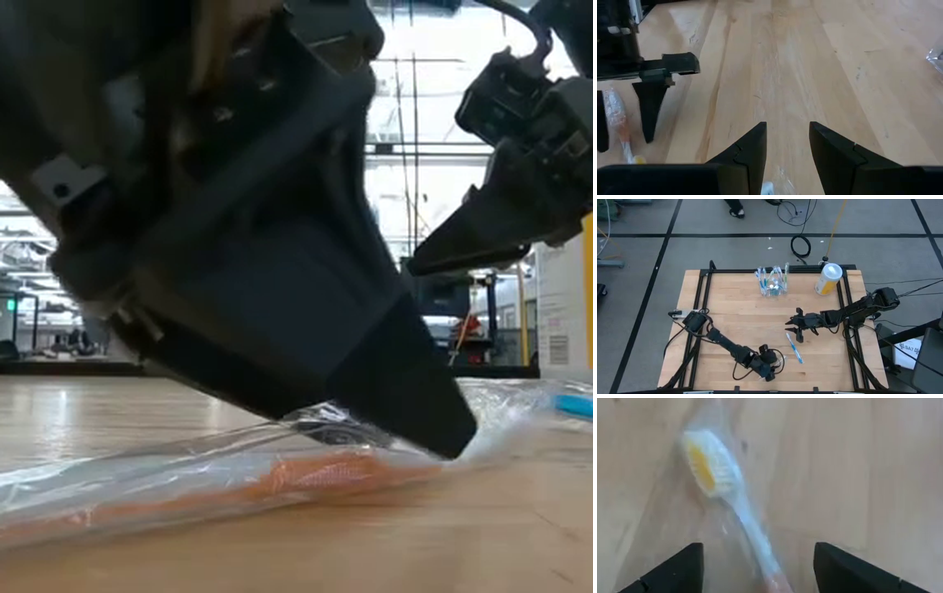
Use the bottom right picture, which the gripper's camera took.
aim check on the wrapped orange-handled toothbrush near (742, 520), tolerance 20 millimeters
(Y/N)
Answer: Y
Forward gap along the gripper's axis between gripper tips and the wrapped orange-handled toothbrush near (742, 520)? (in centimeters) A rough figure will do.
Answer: Roughly 2 centimeters ahead of the tips.
